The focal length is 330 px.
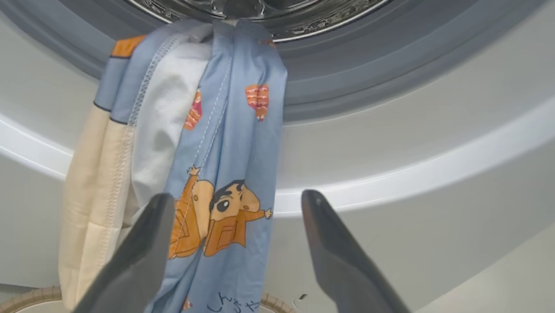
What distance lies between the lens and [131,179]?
19.0cm

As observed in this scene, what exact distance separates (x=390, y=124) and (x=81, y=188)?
19.4cm

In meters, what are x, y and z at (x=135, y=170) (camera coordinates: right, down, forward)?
(-0.083, 0.008, 0.185)

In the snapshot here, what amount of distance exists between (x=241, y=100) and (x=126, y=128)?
0.065m

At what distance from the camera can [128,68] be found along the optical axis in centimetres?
15.3

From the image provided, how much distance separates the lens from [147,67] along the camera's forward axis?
0.155 m

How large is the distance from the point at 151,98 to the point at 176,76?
0.74 inches

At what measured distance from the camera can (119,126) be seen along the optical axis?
0.168 m

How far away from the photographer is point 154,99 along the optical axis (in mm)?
164

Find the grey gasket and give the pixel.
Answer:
(339,76)

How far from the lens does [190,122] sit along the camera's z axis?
170 mm

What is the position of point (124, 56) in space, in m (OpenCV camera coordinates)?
(-0.075, -0.049, 0.150)

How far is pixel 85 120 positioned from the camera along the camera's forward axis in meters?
0.170

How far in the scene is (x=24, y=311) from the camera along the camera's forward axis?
22.6 cm
